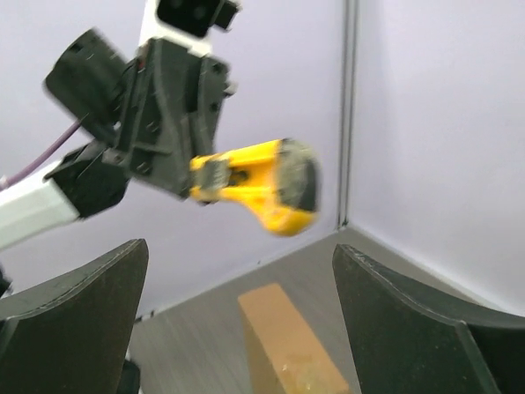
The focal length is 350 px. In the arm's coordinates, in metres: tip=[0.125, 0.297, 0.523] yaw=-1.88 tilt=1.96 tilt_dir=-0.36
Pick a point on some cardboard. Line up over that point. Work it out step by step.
Cardboard: pixel (299, 385)
Going straight down, the gripper lands: below the picture
Error right in the picture ≈ 0.033 m
Error up in the picture ≈ 0.108 m
Picture right, in the arm's axes = (cos(yaw), sin(yaw)) = (cos(-1.88), sin(-1.88)) = (-0.304, -0.953)
Picture up, in the arm's axes = (-sin(yaw), cos(yaw)) = (0.953, -0.304)
Move = error right · picture right + error up · picture up = 0.033 · (-0.304, -0.953) + 0.108 · (0.953, -0.304) = (0.093, -0.064) m
New position = tip + move = (0.125, 0.297) + (0.093, -0.064) = (0.218, 0.233) m
Length of the move = √(0.093² + (-0.064)²) = 0.113 m
Lined up before the move (within 0.02 m)? 0.113 ≥ 0.02, so no
